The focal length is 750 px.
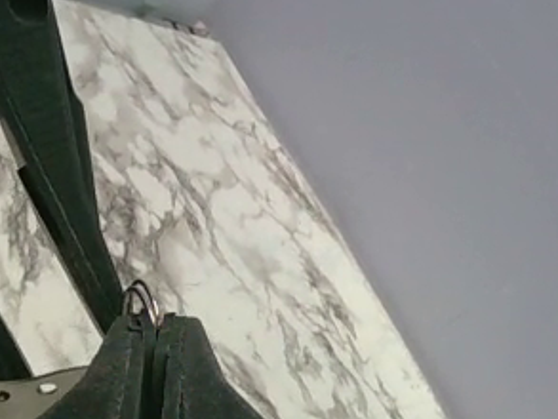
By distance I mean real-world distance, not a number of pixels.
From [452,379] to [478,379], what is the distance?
0.028 metres

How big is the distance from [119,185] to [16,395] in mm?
500

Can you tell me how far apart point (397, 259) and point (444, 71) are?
200 millimetres

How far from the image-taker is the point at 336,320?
730 mm

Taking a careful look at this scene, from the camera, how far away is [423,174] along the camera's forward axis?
2.607 ft

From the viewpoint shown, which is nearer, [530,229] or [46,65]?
[46,65]

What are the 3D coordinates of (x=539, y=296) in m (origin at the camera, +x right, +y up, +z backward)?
(0.239, -0.081, -0.714)

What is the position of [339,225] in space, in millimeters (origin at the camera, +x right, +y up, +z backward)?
(67, -19, -859)

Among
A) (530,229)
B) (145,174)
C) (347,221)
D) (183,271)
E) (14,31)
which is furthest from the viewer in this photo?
(347,221)

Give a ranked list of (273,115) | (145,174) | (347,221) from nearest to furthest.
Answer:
(145,174)
(347,221)
(273,115)

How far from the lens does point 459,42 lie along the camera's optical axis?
0.775 meters

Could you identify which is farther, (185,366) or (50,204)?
(50,204)

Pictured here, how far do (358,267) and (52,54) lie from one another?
0.697 m

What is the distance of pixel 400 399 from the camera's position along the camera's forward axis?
0.720 metres

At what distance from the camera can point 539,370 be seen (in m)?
0.711

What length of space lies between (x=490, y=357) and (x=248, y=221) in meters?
0.268

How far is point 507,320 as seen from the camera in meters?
0.732

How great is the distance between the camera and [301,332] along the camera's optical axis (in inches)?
26.83

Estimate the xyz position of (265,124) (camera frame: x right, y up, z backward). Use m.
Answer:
(-0.017, 0.101, -0.903)

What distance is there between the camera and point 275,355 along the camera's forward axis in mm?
635

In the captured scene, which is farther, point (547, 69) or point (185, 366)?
point (547, 69)

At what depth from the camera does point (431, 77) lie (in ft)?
2.604

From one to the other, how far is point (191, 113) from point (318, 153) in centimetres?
16.6
